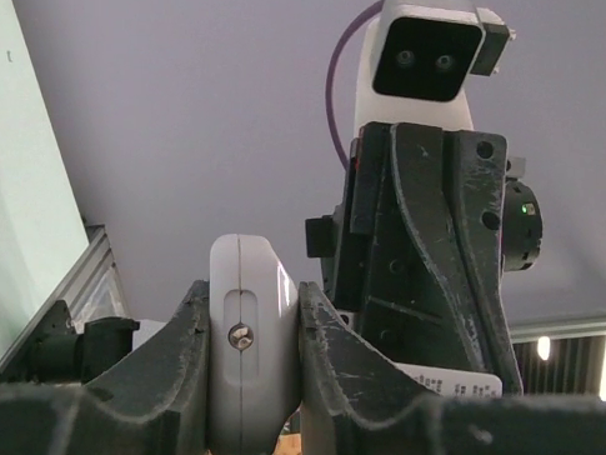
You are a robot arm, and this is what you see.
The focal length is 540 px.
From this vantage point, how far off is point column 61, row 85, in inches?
About 31.9 inches.
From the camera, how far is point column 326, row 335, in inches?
Roughly 4.0 inches from the viewpoint.
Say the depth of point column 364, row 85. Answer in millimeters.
I'd estimate 266 millimeters.
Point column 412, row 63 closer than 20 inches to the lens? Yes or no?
Yes
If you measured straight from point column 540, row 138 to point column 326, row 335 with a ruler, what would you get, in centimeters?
Close to 88.9 centimeters.
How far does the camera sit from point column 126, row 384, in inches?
Depth: 3.0 inches.
